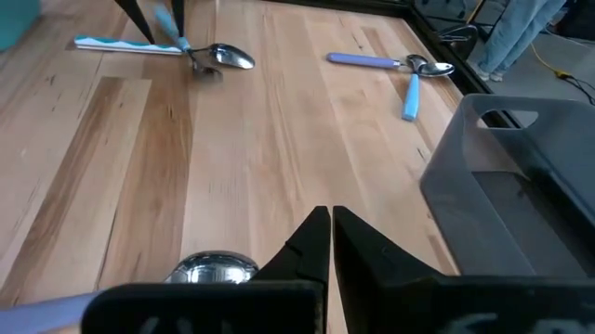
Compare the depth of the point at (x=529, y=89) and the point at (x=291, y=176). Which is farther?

point at (x=529, y=89)

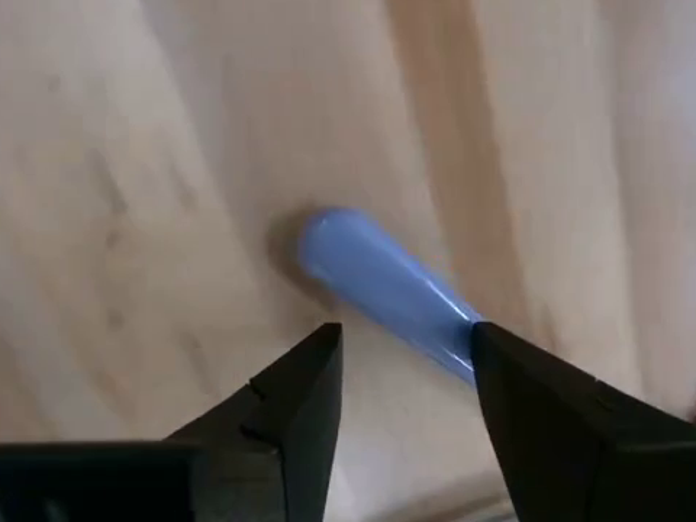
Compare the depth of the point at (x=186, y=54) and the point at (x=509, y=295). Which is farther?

point at (x=509, y=295)

